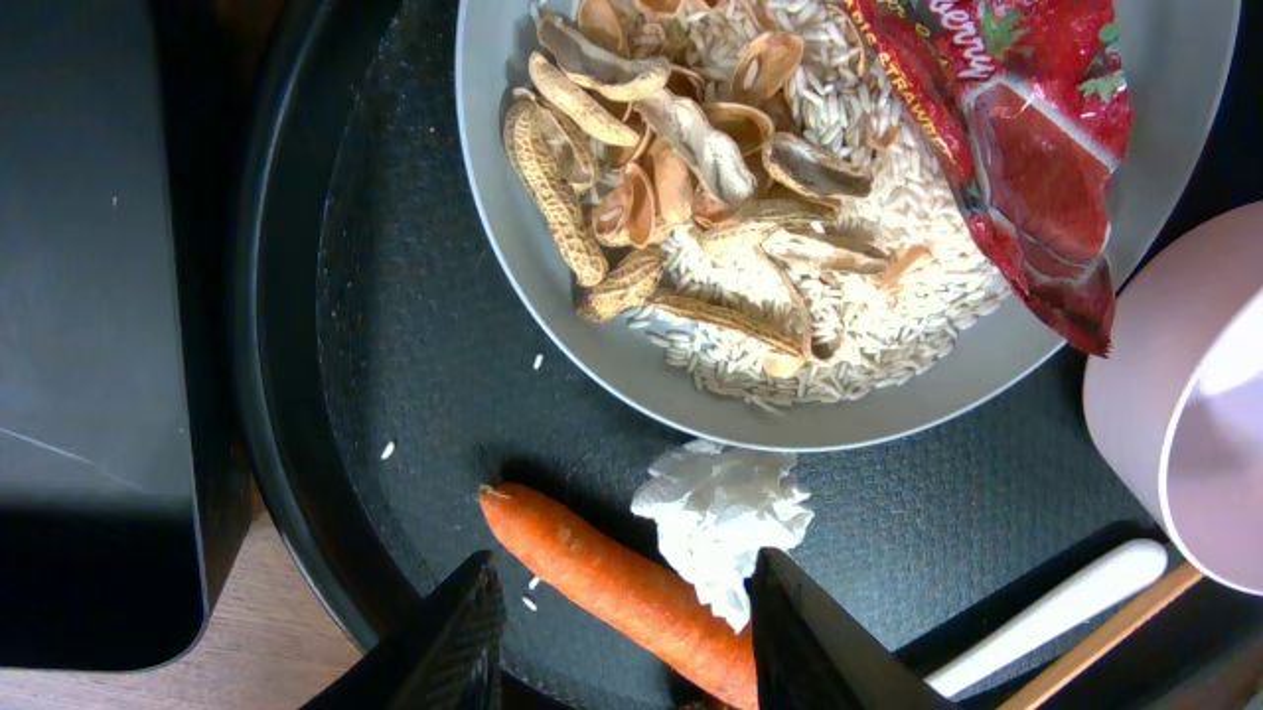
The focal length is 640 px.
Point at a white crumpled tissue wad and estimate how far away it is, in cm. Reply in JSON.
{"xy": [729, 515], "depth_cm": 17.8}
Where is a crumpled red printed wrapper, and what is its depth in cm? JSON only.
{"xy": [1027, 119], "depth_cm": 15.4}
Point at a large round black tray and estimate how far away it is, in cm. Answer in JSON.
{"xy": [395, 395], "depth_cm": 19.1}
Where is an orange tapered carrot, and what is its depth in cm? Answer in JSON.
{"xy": [614, 572], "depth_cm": 19.7}
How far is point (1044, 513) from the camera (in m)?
0.23
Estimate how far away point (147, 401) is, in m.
0.19
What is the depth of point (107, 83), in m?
0.16
